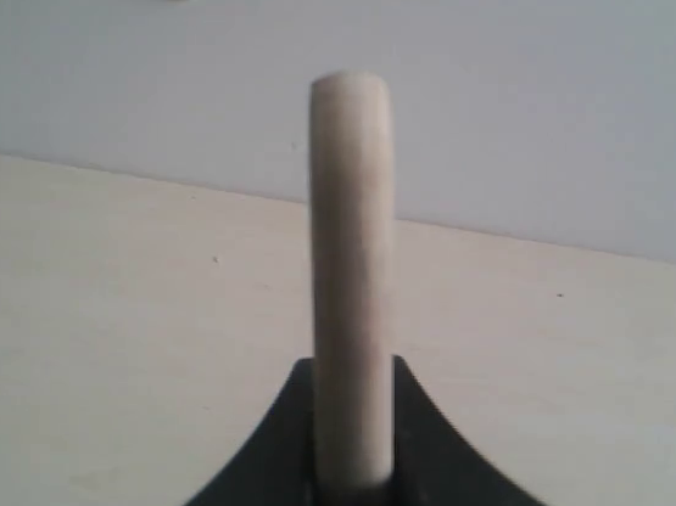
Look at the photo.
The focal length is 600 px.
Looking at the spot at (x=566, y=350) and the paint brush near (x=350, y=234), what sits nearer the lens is the paint brush near (x=350, y=234).
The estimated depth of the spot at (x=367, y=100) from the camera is 7.0 cm.
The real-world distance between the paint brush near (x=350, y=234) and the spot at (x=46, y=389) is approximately 22.7 cm.
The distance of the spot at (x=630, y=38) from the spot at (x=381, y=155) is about 35.2 cm.
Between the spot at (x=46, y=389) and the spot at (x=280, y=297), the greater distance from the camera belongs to the spot at (x=280, y=297).
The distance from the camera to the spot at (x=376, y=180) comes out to 7.1 cm.
